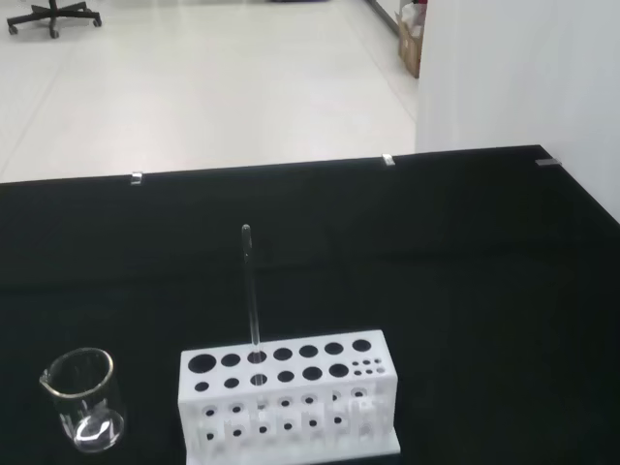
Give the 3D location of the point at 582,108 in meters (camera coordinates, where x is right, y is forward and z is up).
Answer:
(0.501, 1.111, 0.231)

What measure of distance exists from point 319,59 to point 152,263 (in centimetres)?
307.6

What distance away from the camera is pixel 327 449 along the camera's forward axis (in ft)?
2.12

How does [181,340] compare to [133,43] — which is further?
[133,43]

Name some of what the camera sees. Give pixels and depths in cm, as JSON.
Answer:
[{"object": "rack", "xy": [289, 402], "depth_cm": 64.7}]

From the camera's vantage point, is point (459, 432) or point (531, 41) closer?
point (459, 432)

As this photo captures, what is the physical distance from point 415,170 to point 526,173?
215 mm

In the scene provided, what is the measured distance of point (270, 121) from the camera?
3007 millimetres

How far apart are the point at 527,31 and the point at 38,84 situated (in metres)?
2.94

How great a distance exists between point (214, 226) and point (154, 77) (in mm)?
2736

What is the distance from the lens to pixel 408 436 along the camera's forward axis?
669 mm

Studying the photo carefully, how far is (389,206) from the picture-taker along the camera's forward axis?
106.3cm

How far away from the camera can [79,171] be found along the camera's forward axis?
8.437 feet

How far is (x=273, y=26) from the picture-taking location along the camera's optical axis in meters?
4.33

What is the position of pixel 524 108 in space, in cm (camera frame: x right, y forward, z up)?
(46.4, 130.7, 27.5)

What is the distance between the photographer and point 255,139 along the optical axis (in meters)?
2.85

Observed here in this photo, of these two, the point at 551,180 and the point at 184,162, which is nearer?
the point at 551,180

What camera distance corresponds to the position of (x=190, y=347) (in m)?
0.78
